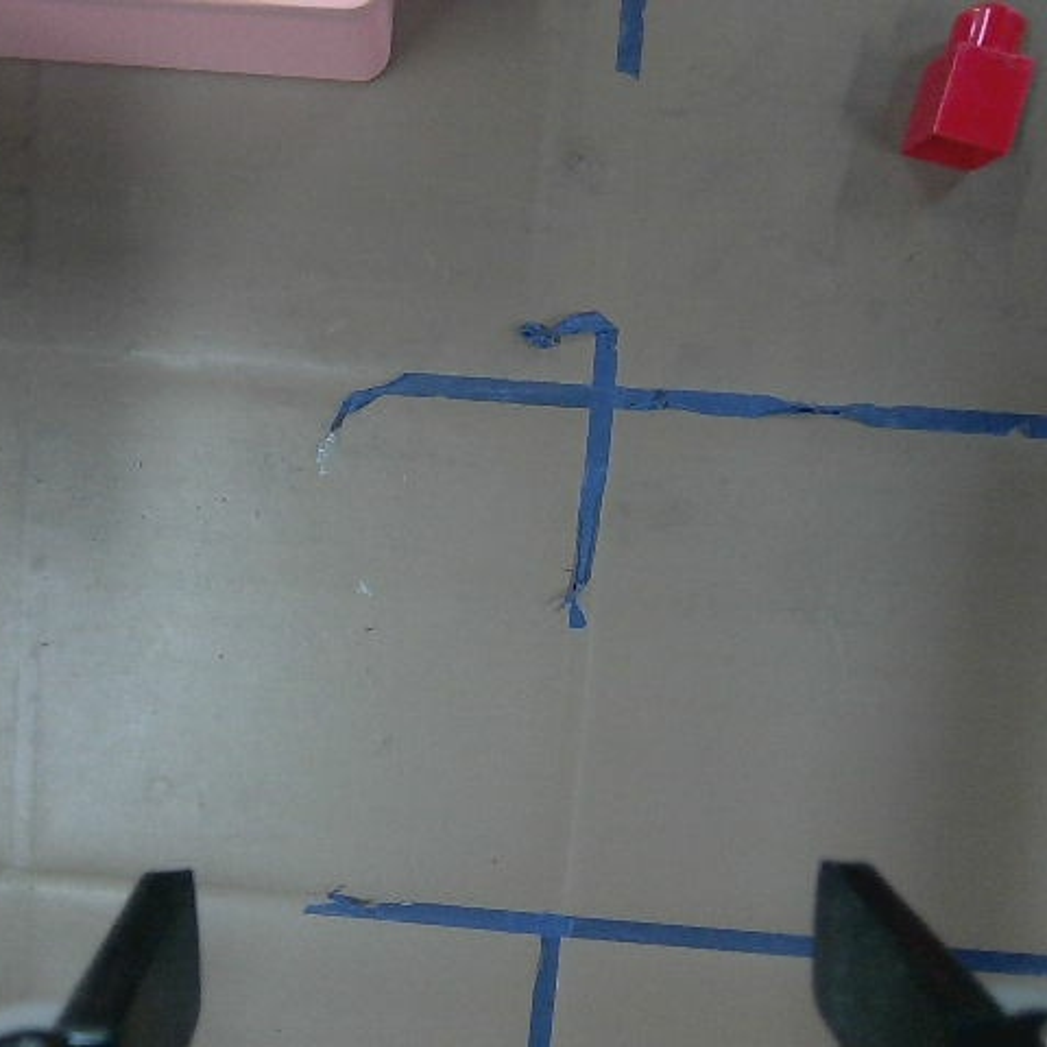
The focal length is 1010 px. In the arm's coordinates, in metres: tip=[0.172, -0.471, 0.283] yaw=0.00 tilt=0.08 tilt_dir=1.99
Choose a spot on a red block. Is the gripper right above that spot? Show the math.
Red block: at (971, 99)
Going straight down, the gripper lands at: (480, 637)
Gap right in the image ≈ 0.192 m
Gap up in the image ≈ 0.210 m
Image right, in the arm's axes = (cos(yaw), sin(yaw)) = (cos(0.00), sin(0.00)) = (1.000, 0.000)
Image up, in the arm's axes = (-sin(yaw), cos(yaw)) = (0.000, 1.000)
Move = gap right × image right + gap up × image up = 0.192 × (1.000, 0.000) + 0.210 × (0.000, 1.000) = (0.192, 0.210) m
Target = tip + move = (0.172, -0.471) + (0.192, 0.210) = (0.364, -0.261) m
Distance to move = √(0.192² + 0.210²) = 0.285 m
Lined up (within 0.02 m)? 0.285 ≥ 0.02, so no
